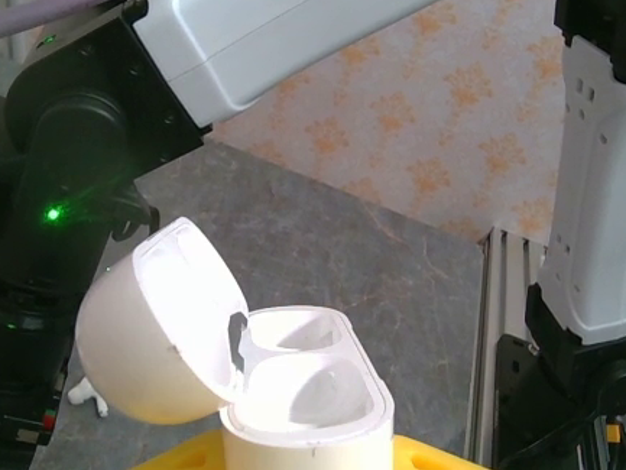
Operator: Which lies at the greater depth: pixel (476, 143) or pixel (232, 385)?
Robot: pixel (476, 143)
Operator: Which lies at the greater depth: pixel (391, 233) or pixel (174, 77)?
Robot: pixel (391, 233)
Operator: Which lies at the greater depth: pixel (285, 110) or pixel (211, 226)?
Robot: pixel (285, 110)
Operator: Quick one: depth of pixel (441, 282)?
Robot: roughly 0.617m
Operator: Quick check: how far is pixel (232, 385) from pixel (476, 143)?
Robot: roughly 0.678m
